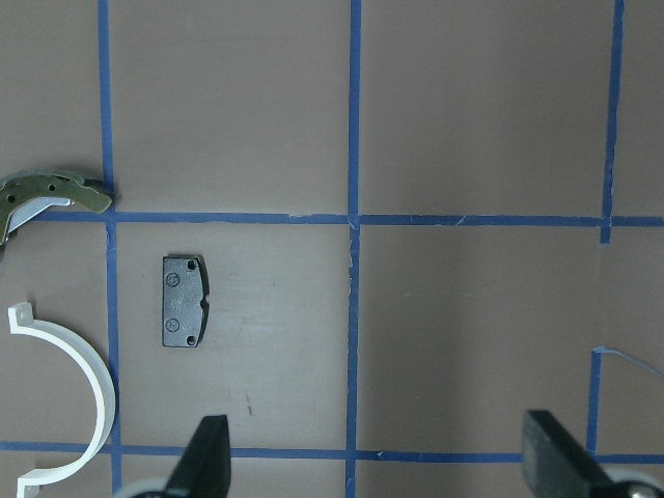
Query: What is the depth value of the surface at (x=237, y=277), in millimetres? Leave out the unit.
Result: 475
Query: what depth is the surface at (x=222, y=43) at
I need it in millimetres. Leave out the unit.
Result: 455
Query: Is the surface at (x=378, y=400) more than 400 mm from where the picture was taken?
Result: Yes.
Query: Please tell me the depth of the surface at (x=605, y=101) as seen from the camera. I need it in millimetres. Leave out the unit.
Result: 452
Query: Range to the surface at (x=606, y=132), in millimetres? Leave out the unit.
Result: 455
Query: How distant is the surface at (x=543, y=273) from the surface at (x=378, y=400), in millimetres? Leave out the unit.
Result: 205
